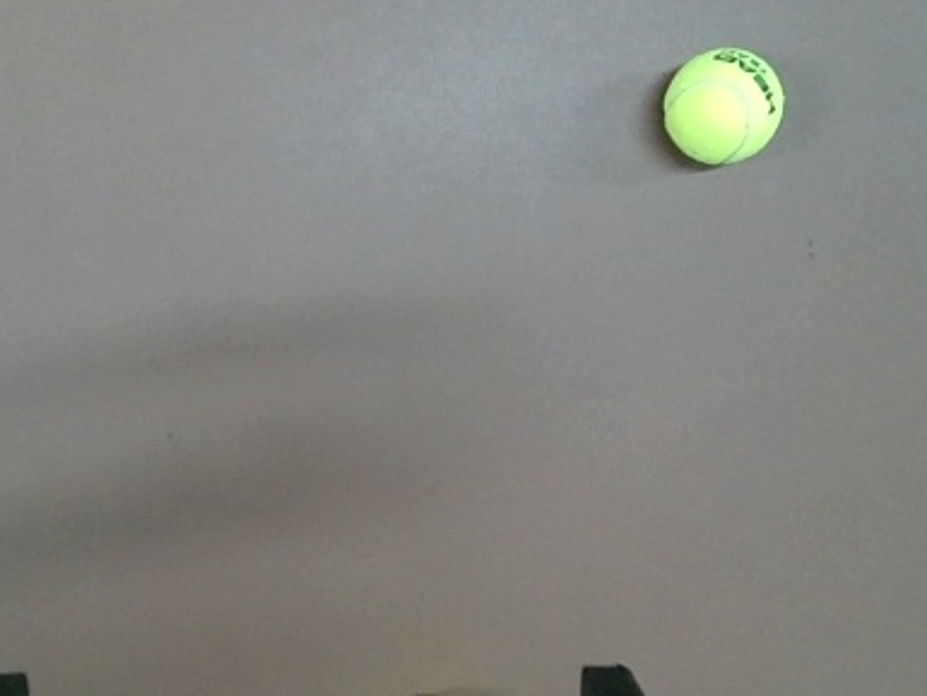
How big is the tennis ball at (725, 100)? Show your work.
True span ≈ 6.4 cm
Opposite edges: (696, 159), (749, 54)
Apparent span = √((749 − 696)² + (159 − 54)²) = 118 px
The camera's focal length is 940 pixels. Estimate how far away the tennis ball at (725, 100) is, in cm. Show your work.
Distance from the camera = focal length × true span / apparent span = 940 × 6.4 / 118 = 51.0 cm
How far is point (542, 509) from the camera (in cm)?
62.6
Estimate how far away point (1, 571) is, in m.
0.64
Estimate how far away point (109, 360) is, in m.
0.61
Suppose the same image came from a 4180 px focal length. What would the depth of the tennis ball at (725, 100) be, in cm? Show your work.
Distance from the camera = focal length × true span / apparent span = 4180 × 6.4 / 118 = 226.7 cm
